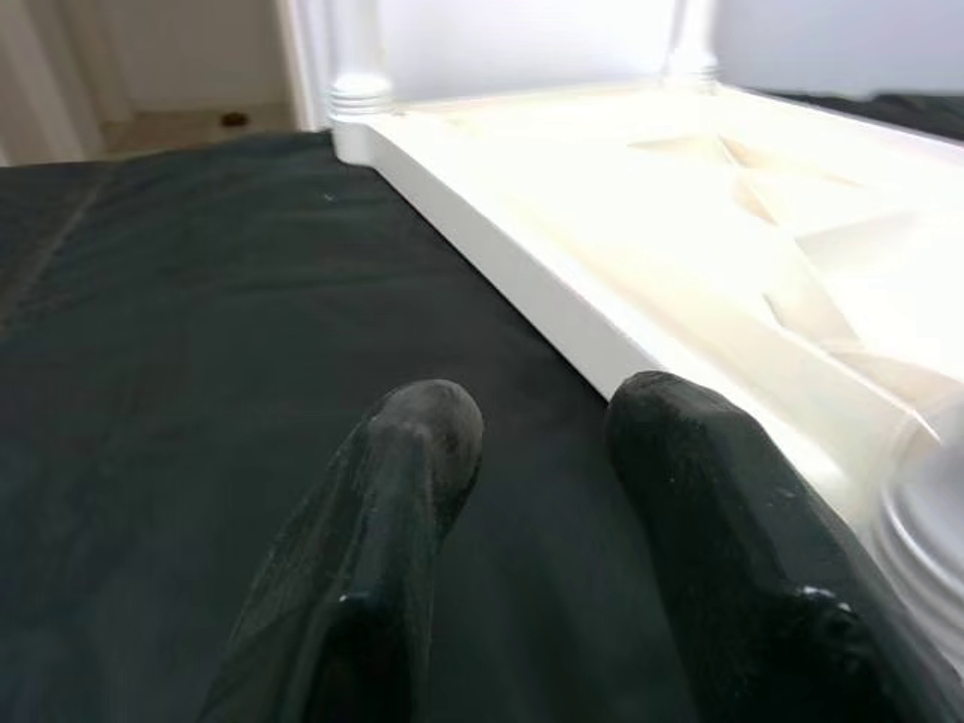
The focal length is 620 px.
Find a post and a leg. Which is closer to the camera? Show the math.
Post: at (359, 91), depth ≈ 45.0 cm
Leg: at (383, 490), depth ≈ 6.6 cm
Depths: 6.6 < 45.0
Closer to the camera: leg
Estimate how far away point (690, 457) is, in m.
0.072
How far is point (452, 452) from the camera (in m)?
0.084
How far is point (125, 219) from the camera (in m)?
0.399
